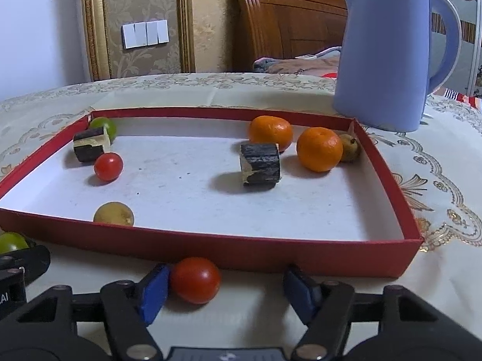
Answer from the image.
1. To move the view from the blue kettle seen at (385, 82) over to the red cherry tomato seen at (195, 277), should the frame pan left or right?
left
2. For a person standing opposite the camera and facing it, which side of the blue kettle seen at (385, 82) is the red cherry tomato seen at (195, 277) on from their point of view, left or right?
right
3. If the camera pans steadily, which direction, right or left, makes the red-rimmed cardboard tray seen at (346, 221) drop out of view soonest?
left
4. If this photo were converted to a disparity image with closer points shown lighter, which would be lighter, the blue kettle seen at (385, 82) or the red cherry tomato seen at (195, 277)?
the red cherry tomato
5. Of the two sideways gaps around the red-rimmed cardboard tray seen at (346, 221), is the gap to the left border the larger one?
yes
